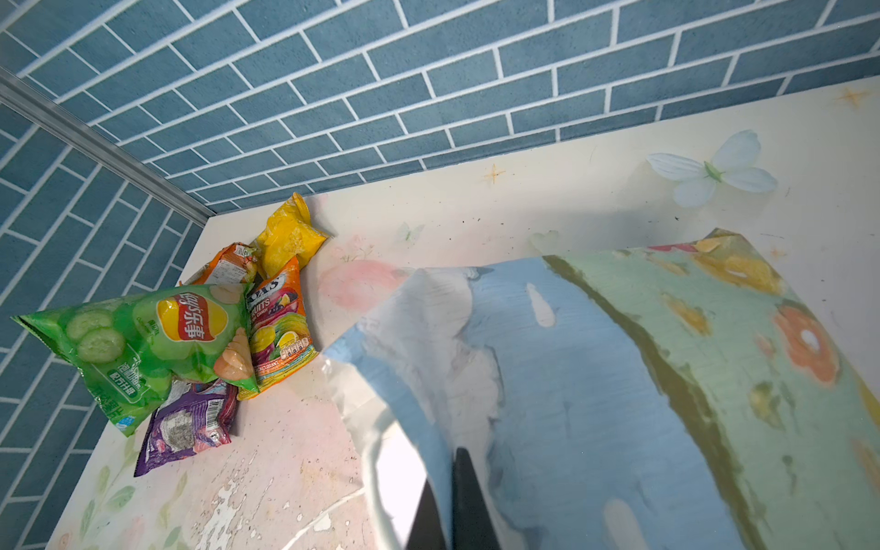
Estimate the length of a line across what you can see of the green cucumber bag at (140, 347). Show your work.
Real size: about 12.2 cm
Endpoints: (131, 296), (151, 407)
Size in pixels = sqrt((151 - 131)^2 + (407 - 296)^2) = 113 px
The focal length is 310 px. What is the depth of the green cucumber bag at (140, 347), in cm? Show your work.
Distance from the camera = focal length * real size / size in pixels = 310 * 12.2 / 113 = 33.5 cm
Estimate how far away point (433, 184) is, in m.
0.486
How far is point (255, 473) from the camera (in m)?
0.385
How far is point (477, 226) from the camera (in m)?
0.427
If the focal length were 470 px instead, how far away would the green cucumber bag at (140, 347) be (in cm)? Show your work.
Distance from the camera = focal length * real size / size in pixels = 470 * 12.2 / 113 = 50.7 cm
